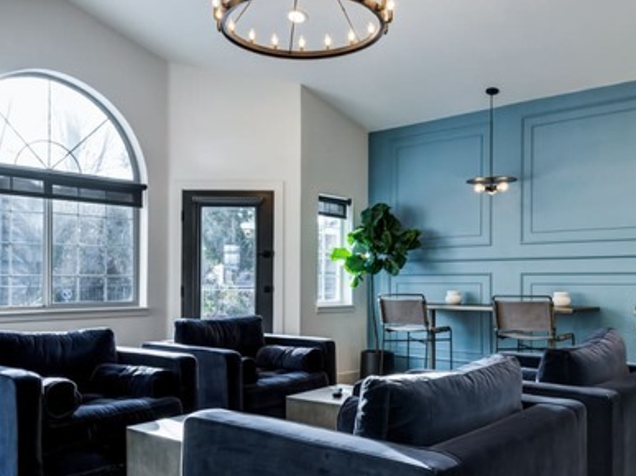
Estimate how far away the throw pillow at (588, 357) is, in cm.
254.1
